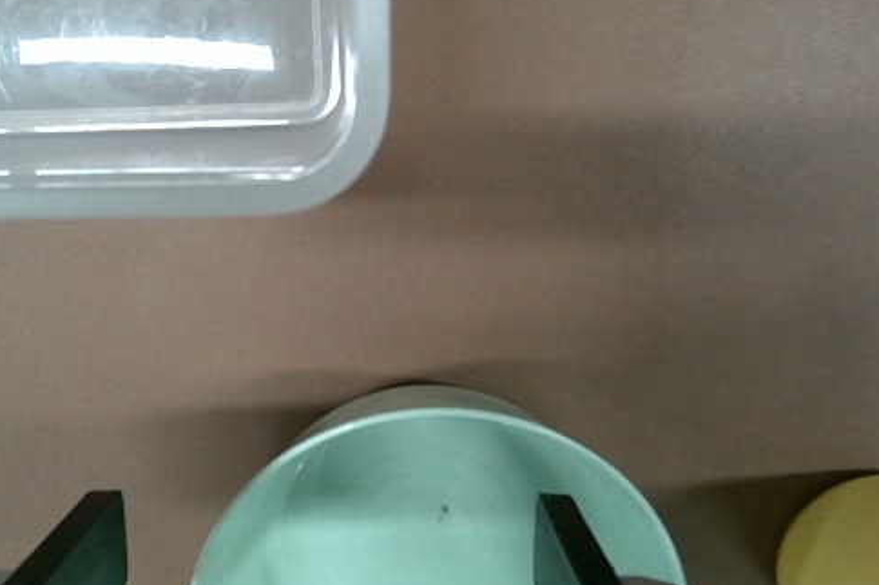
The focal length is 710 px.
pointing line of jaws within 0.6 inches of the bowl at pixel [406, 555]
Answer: No
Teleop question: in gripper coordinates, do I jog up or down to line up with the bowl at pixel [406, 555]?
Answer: Down
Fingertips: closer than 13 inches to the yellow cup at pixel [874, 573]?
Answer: Yes
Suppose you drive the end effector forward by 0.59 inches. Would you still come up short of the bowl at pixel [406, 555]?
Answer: Yes
